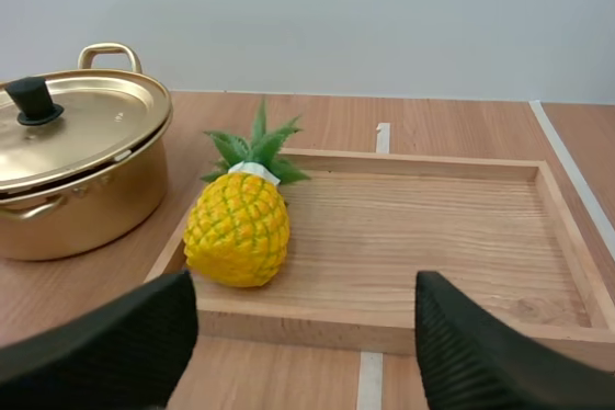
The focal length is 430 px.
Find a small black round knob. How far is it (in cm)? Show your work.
Location: (30, 94)
Opposite edges: (26, 77), (44, 123)
Span in pixels = √((44 − 26)² + (123 − 77)²) = 49 px
Physical span ≈ 3.1 cm
Distance from the camera = focal length × physical span ÷ span in pixels = 430 × 3.1 ÷ 49 = 27.2 cm
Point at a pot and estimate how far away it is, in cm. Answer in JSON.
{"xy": [83, 174], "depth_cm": 25.1}
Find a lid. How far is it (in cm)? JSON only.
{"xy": [61, 131], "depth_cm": 28.0}
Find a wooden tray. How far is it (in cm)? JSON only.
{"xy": [376, 218], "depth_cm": 30.7}
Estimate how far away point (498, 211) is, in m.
0.31
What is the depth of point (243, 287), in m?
0.26
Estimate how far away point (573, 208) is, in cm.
32.5
